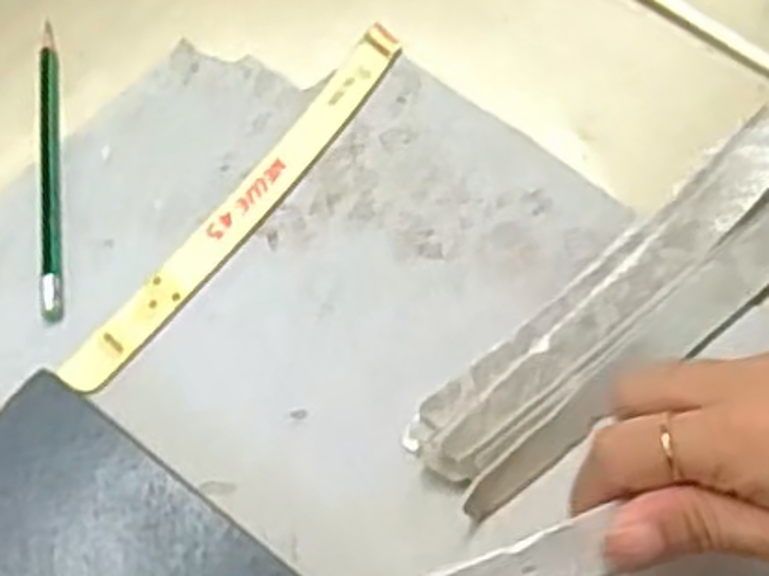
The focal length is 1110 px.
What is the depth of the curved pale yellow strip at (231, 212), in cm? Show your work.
Opposite edges: (396, 40), (73, 390)
Real size across the view ≈ 19.7 cm
Apparent size = √((396 - 73)² + (390 - 40)²) = 476 px
Depth = focal length × real size / apparent size = 1110 × 19.7 / 476 = 45.9 cm
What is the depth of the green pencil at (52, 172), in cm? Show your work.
Opposite edges: (45, 23), (52, 322)
Real size across the view ≈ 12.6 cm
Apparent size = √((52 - 45)² + (322 - 23)²) = 299 px
Depth = focal length × real size / apparent size = 1110 × 12.6 / 299 = 46.8 cm
